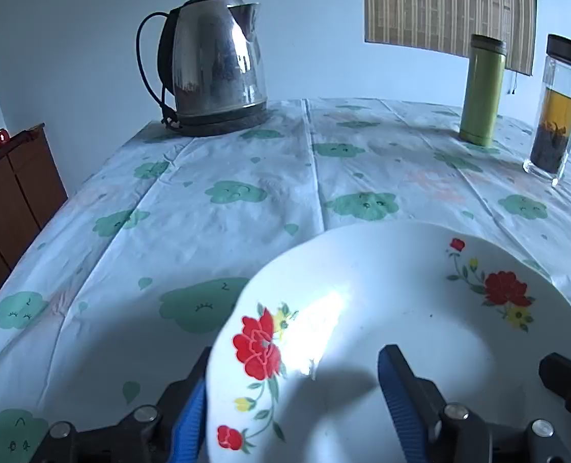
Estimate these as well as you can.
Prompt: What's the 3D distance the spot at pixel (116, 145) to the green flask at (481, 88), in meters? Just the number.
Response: 2.018

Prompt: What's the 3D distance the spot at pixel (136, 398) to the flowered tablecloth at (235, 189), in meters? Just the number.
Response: 0.218

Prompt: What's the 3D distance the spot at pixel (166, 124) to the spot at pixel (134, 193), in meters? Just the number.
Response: 0.304

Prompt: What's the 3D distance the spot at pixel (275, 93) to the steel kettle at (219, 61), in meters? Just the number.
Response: 1.294

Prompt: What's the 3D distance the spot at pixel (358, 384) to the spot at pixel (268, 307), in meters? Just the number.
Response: 0.054

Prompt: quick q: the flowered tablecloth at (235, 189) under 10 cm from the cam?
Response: no

